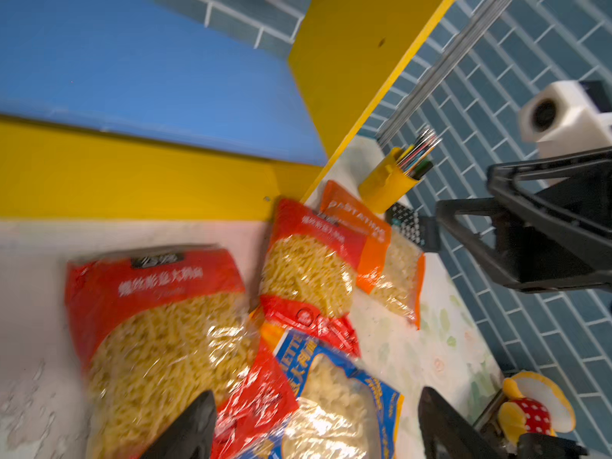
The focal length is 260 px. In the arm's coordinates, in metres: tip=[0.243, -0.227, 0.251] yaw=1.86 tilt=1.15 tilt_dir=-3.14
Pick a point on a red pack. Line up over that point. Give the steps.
Red pack: at (314, 252)
Where the gripper would land: (186, 426)
Offset right in the image ~ 0.110 m
Offset up in the image ~ 0.198 m
Image right, in the arm's axes = (cos(yaw), sin(yaw)) = (cos(1.86), sin(1.86)) = (-0.285, 0.958)
Image up, in the arm's axes = (-sin(yaw), cos(yaw)) = (-0.958, -0.285)
Move = offset right * image right + offset up * image up = 0.110 * (-0.285, 0.958) + 0.198 * (-0.958, -0.285) = (-0.221, 0.049) m
Goal = tip + move = (0.243, -0.227) + (-0.221, 0.049) = (0.022, -0.178) m
Distance to move = sqrt((-0.221)**2 + 0.049**2) = 0.226 m
Lined up to begin with (within 0.02 m)? 0.226 >= 0.02, so no
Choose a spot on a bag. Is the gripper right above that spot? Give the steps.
Bag: at (166, 340)
Where the gripper would land: (186, 426)
Offset right in the image ~ -0.043 m
Offset up in the image ~ 0.061 m
Image right, in the arm's axes = (cos(yaw), sin(yaw)) = (cos(1.86), sin(1.86)) = (-0.285, 0.958)
Image up, in the arm's axes = (-sin(yaw), cos(yaw)) = (-0.958, -0.285)
Move = offset right * image right + offset up * image up = -0.043 * (-0.285, 0.958) + 0.061 * (-0.958, -0.285) = (-0.046, -0.059) m
Goal = tip + move = (0.243, -0.227) + (-0.046, -0.059) = (0.197, -0.286) m
Distance to move = sqrt((-0.046)**2 + (-0.059)**2) = 0.075 m
Lined up (within 0.02 m)? 0.075 >= 0.02, so no
